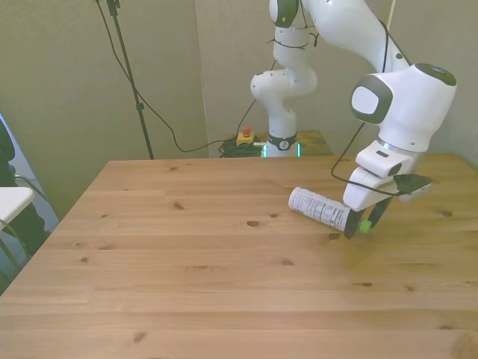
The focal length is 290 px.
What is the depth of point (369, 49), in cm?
66.0
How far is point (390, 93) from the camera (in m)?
0.511
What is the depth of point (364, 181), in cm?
51.8
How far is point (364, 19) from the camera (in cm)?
62.0
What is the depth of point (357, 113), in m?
0.567
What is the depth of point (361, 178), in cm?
52.3
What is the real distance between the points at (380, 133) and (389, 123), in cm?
2.8
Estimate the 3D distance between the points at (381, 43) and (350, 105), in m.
0.182
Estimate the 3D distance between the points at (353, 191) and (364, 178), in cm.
3.2
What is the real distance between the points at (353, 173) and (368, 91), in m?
0.153
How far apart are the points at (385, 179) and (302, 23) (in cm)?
50.4
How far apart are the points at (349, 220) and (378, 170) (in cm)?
14.5
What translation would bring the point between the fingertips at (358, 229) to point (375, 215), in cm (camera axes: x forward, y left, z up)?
0.4, -3.9, 3.3
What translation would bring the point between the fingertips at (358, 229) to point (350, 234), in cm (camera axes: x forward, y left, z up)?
-3.9, 3.3, -0.3
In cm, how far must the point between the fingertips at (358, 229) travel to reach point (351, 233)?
5.3
